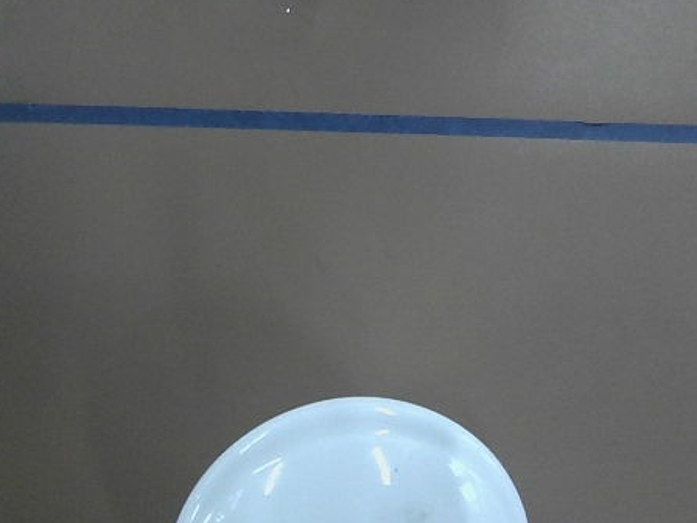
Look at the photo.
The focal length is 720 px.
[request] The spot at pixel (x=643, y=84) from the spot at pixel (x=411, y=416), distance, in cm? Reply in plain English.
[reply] Just about 24.3 cm.
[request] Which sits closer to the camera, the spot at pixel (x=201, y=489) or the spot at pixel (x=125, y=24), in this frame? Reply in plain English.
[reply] The spot at pixel (x=201, y=489) is closer to the camera.
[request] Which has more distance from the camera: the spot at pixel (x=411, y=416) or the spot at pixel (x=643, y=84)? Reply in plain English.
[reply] That would be the spot at pixel (x=643, y=84).
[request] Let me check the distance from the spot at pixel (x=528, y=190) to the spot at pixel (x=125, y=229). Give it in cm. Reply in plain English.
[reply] It's about 19.4 cm.
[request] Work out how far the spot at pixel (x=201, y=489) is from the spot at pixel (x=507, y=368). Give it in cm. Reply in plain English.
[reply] I get 17.1 cm.
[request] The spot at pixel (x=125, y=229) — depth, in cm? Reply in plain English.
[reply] Its depth is about 34.4 cm.
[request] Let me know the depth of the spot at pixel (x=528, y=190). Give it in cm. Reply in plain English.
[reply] Approximately 35.2 cm.
